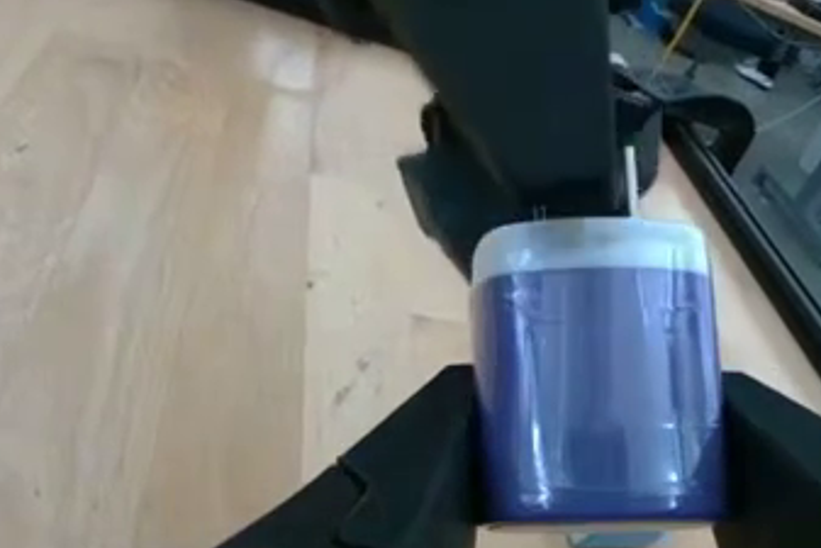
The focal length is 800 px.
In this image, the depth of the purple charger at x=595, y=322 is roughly 8.5 cm.
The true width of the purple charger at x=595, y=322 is 2.7 cm.
